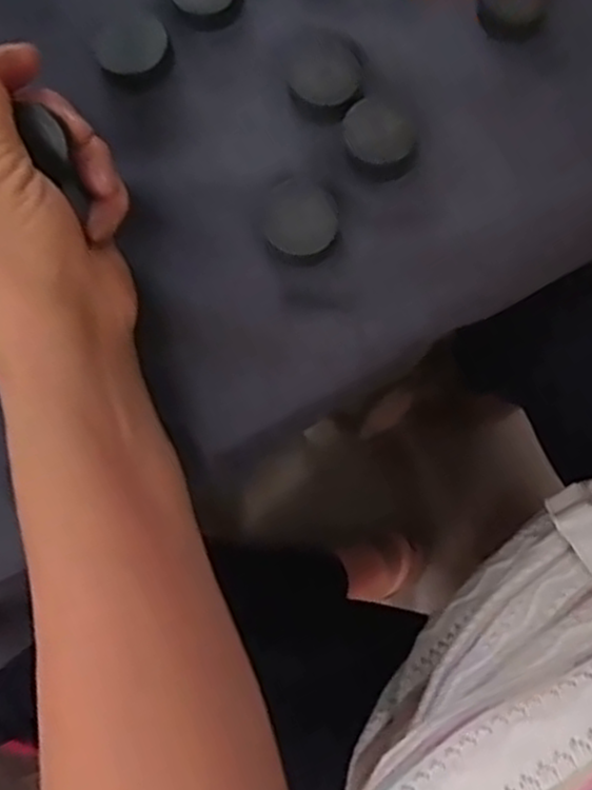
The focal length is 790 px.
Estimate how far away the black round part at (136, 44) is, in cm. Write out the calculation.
Opposite edges: (93, 48), (170, 48)
Actual span ≈ 3.5 cm
Span in the image = 170 − 93 = 77 px
Distance = focal length × actual span / span in the image = 790 × 3.5 / 77 = 35.9 cm
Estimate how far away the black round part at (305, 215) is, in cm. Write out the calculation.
Opposite edges: (300, 180), (300, 261)
Actual span ≈ 3.4 cm
Span in the image = 261 − 180 = 81 px
Distance = focal length × actual span / span in the image = 790 × 3.4 / 81 = 33.2 cm
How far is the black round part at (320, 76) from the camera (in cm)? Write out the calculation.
Opposite edges: (324, 33), (324, 120)
Actual span ≈ 3.9 cm
Span in the image = 120 − 33 = 87 px
Distance = focal length × actual span / span in the image = 790 × 3.9 / 87 = 35.4 cm
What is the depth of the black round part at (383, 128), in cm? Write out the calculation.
Opposite edges: (342, 132), (416, 132)
Actual span ≈ 3.3 cm
Span in the image = 416 − 342 = 74 px
Distance = focal length × actual span / span in the image = 790 × 3.3 / 74 = 35.2 cm
